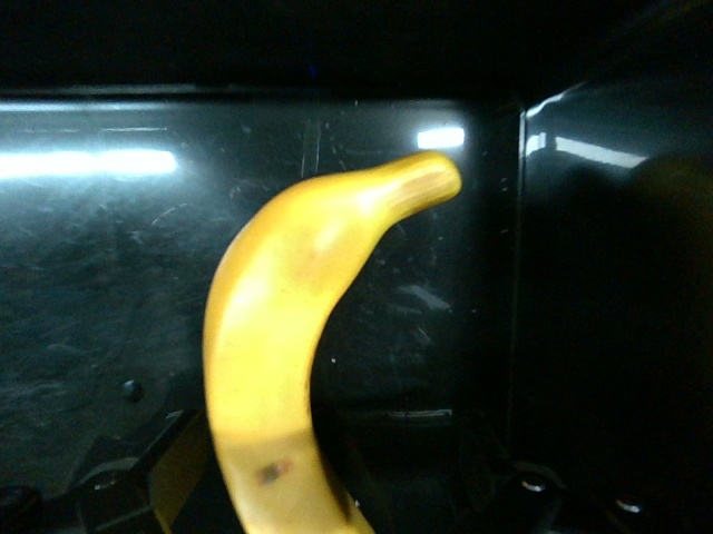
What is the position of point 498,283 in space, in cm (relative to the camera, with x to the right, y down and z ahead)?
(5.2, 0.4, 16.2)

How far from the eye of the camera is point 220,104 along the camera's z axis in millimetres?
146

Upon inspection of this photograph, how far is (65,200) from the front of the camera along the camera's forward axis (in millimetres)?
149

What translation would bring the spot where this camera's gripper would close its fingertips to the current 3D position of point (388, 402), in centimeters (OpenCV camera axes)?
(2.1, -1.2, 0.3)

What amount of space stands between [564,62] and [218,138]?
0.373 feet

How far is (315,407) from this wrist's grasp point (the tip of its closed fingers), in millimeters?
12

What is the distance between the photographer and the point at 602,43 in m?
0.12

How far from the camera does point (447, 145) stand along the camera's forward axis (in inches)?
6.00

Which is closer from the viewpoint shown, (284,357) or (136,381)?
(284,357)

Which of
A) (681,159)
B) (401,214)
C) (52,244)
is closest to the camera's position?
(681,159)

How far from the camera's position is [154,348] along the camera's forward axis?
160 mm

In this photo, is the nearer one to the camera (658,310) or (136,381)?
(658,310)

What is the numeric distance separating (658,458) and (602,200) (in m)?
0.07

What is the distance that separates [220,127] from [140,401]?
4.18 inches

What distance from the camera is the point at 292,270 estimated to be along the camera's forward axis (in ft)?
0.40

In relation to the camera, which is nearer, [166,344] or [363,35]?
[363,35]

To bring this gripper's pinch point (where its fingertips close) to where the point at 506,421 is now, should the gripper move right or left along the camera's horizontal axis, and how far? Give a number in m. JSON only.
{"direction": "right", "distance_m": 0.069}

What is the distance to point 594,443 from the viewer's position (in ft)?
0.45

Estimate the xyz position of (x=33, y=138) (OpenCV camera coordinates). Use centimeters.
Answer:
(-11.0, -4.5, 14.5)

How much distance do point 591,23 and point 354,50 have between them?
6.5cm

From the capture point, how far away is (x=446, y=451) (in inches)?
6.82

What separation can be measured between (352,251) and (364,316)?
1.62 inches

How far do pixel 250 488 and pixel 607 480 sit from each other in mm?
109

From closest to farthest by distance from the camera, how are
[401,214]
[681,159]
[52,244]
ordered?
1. [681,159]
2. [401,214]
3. [52,244]

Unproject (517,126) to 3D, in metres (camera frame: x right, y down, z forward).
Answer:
(0.056, -0.052, 0.153)

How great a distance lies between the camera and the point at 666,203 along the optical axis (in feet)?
0.35

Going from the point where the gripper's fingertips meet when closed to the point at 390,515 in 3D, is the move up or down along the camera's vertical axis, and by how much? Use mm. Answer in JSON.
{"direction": "down", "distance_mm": 38}
